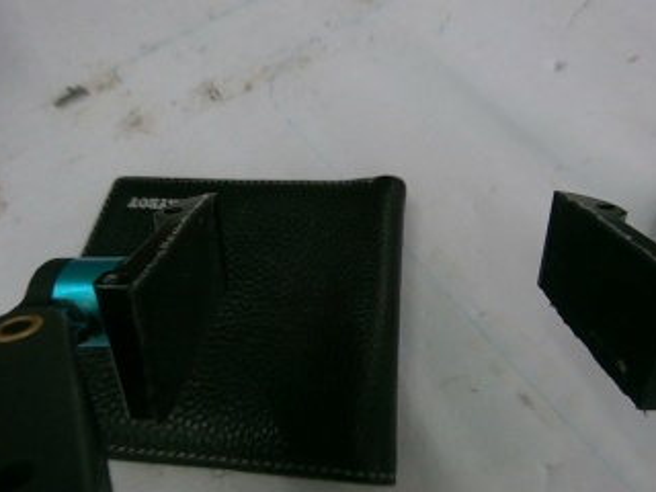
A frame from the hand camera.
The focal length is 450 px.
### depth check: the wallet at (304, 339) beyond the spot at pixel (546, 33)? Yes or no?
No.

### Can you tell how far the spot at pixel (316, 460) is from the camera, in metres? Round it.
~0.12 metres.

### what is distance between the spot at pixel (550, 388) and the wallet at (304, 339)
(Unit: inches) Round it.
~3 inches.

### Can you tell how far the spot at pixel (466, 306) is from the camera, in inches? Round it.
~6 inches.

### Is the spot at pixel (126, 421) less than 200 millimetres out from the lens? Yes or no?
Yes.

